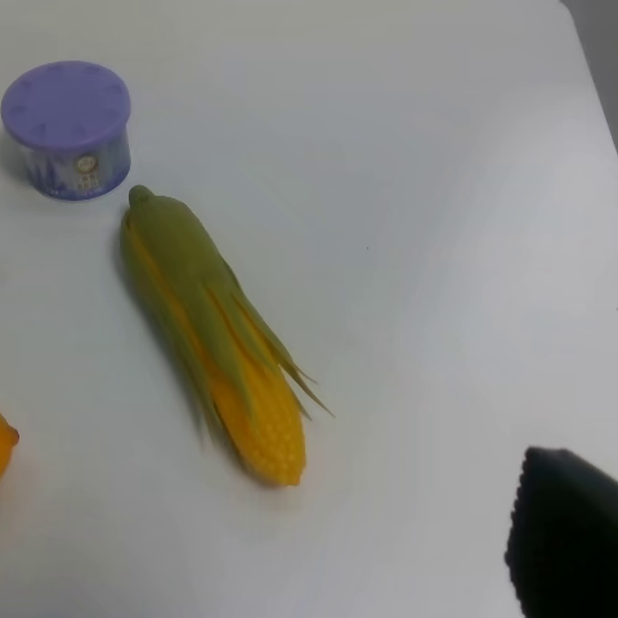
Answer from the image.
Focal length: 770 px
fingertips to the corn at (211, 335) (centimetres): 28
